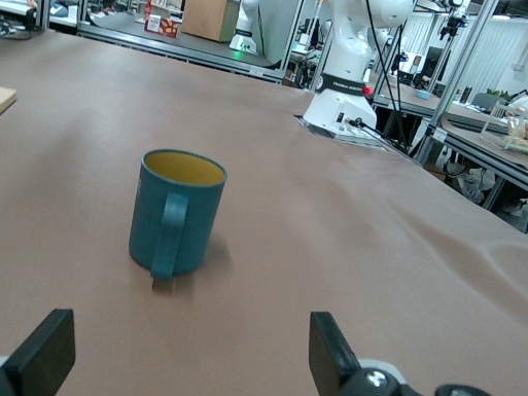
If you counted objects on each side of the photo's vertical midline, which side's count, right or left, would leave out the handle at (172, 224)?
right
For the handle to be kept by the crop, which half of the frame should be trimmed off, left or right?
right
